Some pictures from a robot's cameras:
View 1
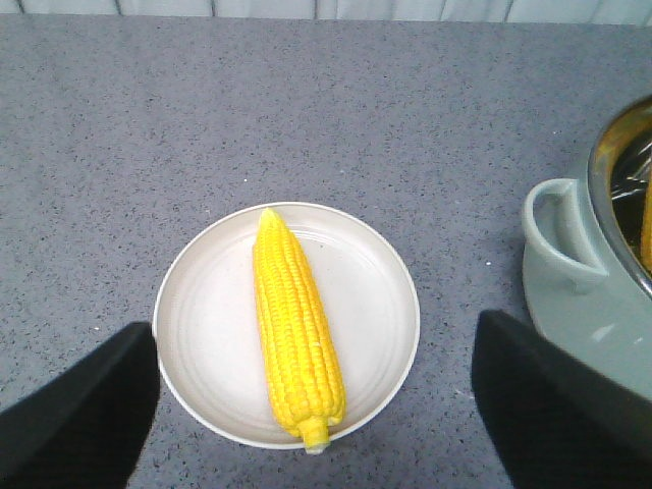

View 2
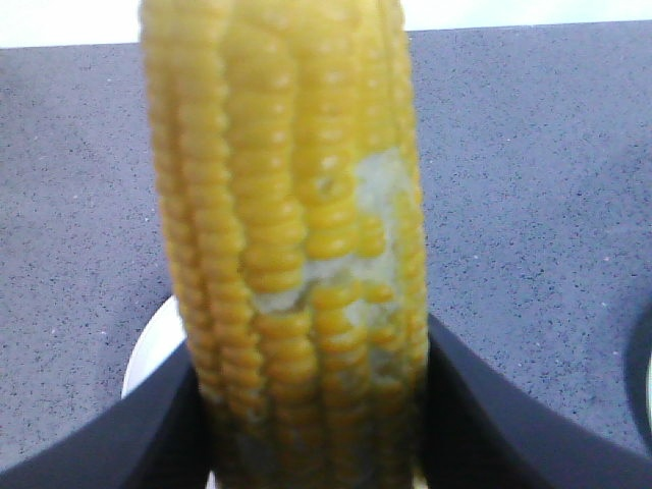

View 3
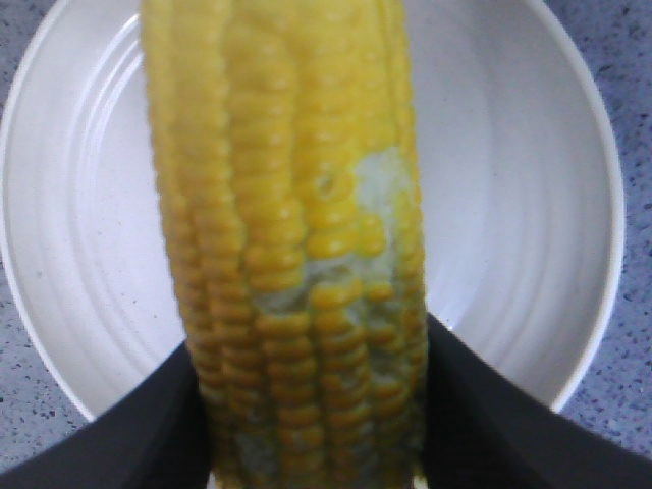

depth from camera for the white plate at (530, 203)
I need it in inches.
about 6 inches
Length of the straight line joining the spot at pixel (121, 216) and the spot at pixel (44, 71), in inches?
about 2 inches
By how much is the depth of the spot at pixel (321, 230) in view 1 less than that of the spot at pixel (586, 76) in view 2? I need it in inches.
3 inches
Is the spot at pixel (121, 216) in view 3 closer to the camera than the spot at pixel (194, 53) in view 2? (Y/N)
N
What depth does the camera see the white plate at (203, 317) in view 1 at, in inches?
about 15 inches
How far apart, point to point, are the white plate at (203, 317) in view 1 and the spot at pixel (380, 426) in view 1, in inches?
about 6 inches
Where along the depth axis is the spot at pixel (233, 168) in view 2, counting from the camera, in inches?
about 3 inches
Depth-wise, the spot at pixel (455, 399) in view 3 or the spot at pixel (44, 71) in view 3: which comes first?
the spot at pixel (455, 399) in view 3
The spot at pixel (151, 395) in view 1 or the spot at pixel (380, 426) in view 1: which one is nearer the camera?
the spot at pixel (151, 395) in view 1
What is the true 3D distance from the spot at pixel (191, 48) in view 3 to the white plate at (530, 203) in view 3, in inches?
about 5 inches
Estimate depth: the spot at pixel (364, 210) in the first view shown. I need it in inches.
about 18 inches
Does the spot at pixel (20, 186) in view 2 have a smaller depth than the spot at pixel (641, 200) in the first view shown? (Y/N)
N
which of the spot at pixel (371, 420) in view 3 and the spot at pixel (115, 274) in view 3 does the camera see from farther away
the spot at pixel (115, 274) in view 3
